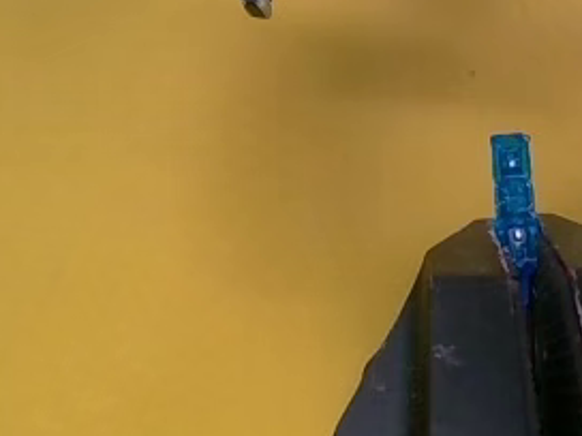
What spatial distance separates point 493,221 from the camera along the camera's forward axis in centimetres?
9.5

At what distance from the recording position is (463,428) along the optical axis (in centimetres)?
6.1

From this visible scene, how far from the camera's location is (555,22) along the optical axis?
0.554 feet

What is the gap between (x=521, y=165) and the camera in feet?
0.33

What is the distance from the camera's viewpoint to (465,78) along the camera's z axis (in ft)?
0.52

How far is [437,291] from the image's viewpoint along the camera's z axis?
2.86 inches

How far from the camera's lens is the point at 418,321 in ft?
0.24

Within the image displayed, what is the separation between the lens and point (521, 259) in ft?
0.28
